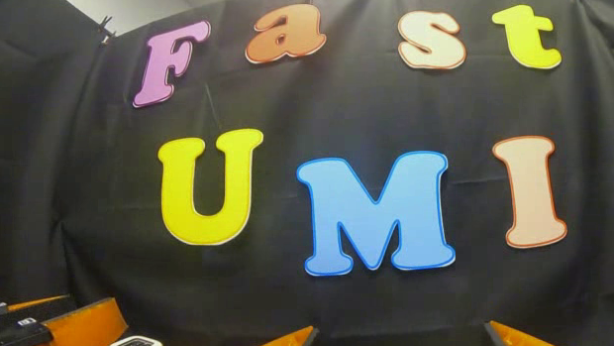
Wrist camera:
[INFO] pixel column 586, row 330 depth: 493 millimetres.
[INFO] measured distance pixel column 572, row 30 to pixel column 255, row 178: 1155 millimetres.
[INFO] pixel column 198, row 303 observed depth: 756 millimetres.
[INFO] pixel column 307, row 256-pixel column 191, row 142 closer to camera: Pixel column 307, row 256.
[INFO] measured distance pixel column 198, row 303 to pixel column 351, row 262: 438 millimetres.
